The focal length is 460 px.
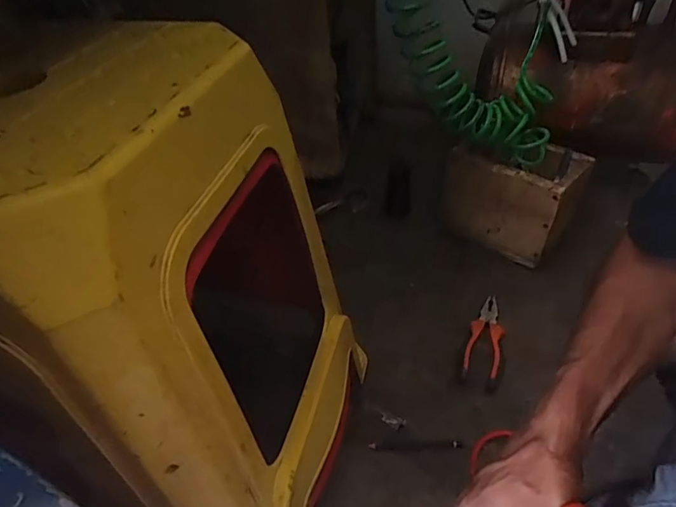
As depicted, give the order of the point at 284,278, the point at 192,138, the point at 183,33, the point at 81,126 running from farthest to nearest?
the point at 284,278 > the point at 183,33 > the point at 192,138 > the point at 81,126

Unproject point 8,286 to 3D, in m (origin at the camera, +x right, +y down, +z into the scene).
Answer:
(-0.144, 0.015, 0.201)

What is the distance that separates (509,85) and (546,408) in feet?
2.221

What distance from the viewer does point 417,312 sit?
2.431 feet

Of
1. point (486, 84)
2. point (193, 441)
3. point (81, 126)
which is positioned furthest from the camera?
point (486, 84)

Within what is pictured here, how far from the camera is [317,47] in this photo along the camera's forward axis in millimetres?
723

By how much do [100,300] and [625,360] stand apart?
35.5cm

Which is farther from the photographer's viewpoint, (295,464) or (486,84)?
(486,84)

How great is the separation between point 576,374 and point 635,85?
2.237 feet

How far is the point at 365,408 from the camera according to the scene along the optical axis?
621 millimetres

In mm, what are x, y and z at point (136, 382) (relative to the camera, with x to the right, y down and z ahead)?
(-109, 70, 249)

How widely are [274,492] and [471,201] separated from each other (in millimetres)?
634

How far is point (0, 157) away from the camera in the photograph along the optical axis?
22.3cm

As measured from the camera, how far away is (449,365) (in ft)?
2.211

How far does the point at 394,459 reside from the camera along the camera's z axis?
22.78 inches

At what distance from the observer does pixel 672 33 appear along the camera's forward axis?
822mm

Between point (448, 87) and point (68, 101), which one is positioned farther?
point (448, 87)

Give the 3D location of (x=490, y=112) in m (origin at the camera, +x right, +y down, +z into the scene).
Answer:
(0.231, -0.213, 0.695)

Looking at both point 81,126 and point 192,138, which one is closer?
point 81,126

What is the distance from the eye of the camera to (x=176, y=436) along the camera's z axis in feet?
0.924

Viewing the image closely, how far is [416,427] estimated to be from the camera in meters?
0.605

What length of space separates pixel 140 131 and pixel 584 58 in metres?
0.822

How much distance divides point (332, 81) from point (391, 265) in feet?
1.112
